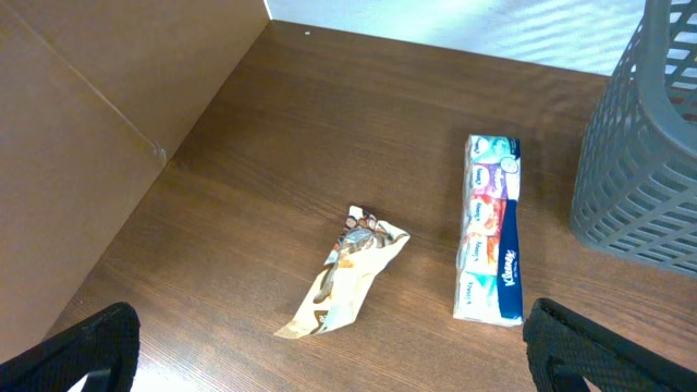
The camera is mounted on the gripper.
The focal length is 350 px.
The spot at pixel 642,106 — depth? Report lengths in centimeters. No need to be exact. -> 26 cm.
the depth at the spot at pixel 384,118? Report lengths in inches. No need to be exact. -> 25 in.
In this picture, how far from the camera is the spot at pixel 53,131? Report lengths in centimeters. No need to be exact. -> 47 cm.
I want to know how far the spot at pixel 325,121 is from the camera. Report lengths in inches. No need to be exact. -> 26 in.
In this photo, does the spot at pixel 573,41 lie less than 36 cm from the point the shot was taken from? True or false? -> False.
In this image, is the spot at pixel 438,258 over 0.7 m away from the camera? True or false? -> False.
